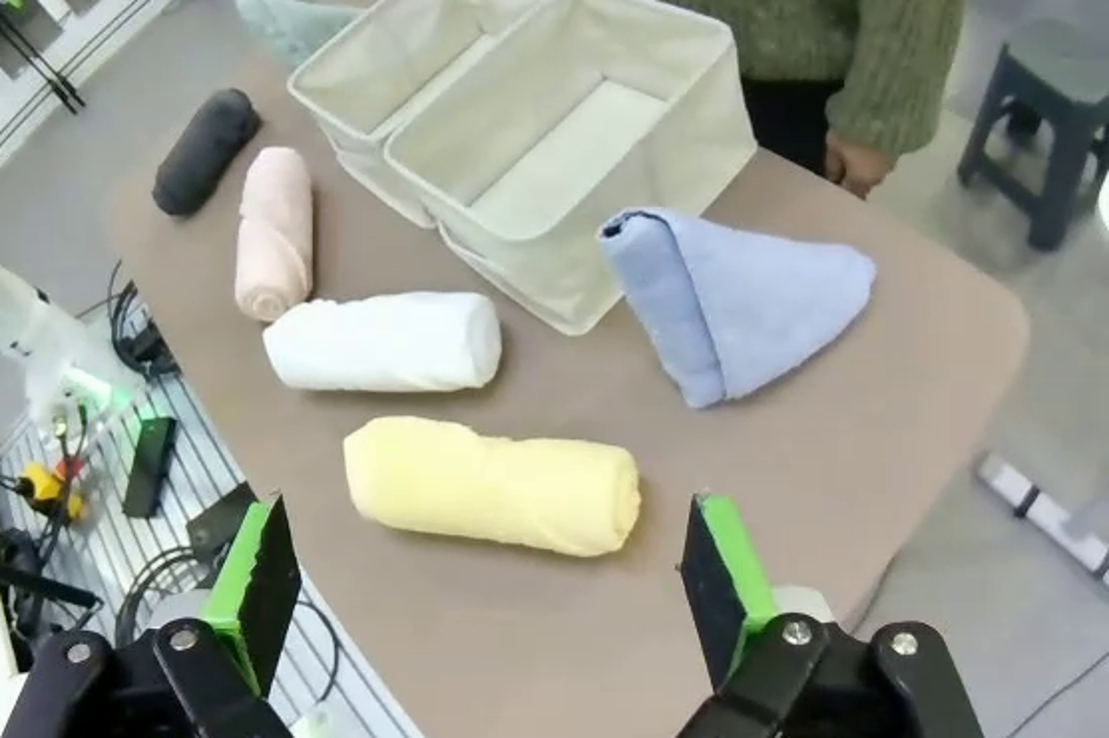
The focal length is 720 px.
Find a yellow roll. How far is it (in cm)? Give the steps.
Pixel: (490, 484)
Edges: (483, 540), (498, 437)
Apparent span = √((498 − 483)² + (540 − 437)²) = 104 px
True span ≈ 7.9 cm
Distance from the camera = focal length × true span / apparent span = 720 × 7.9 / 104 = 54.7 cm
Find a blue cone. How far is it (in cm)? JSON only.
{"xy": [741, 305], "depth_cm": 48.4}
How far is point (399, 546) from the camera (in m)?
0.599
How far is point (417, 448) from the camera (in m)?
0.551
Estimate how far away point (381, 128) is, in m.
0.893
